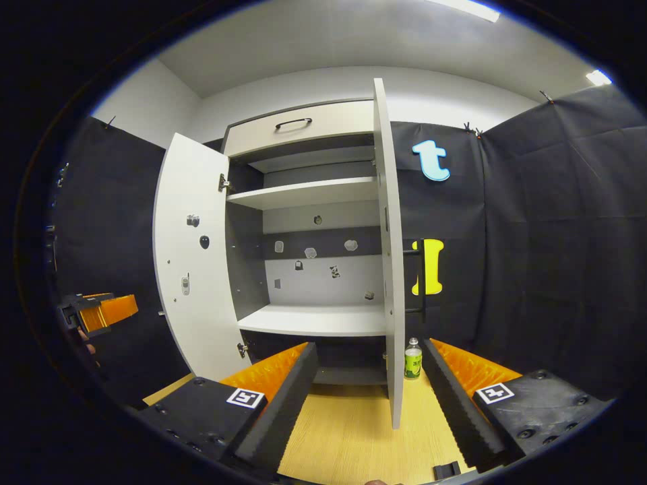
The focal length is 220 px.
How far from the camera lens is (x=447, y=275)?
2.025 ft

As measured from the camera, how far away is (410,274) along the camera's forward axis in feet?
2.039

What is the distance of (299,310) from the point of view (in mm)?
577

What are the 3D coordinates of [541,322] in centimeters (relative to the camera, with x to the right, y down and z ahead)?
(65.9, 29.1, 36.4)

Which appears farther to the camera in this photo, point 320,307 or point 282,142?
point 320,307

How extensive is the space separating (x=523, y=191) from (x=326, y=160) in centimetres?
64.8

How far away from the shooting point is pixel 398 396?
213 millimetres

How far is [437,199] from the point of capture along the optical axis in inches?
25.00

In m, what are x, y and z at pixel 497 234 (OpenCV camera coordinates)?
(0.597, -0.036, 0.577)

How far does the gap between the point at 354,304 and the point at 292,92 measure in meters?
1.197

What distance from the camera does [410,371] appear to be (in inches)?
16.48

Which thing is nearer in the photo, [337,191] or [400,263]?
[400,263]

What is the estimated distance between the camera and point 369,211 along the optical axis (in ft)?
1.928

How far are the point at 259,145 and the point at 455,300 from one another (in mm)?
808

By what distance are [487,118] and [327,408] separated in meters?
1.443

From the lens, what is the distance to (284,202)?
1.922 ft

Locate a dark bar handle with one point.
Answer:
[421,276]

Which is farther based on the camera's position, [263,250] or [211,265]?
[263,250]
